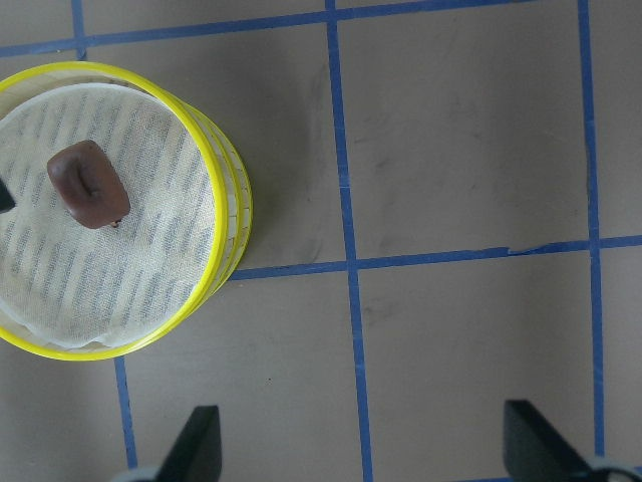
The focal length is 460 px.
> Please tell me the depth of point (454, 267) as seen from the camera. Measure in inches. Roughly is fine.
Around 18 in
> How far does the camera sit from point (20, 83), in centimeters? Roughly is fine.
Around 33 cm
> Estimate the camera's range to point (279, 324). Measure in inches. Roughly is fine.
Around 18 in
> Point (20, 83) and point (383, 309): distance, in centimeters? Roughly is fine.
Around 36 cm
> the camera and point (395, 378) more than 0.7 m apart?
No
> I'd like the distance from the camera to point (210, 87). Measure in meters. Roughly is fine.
Around 0.44 m
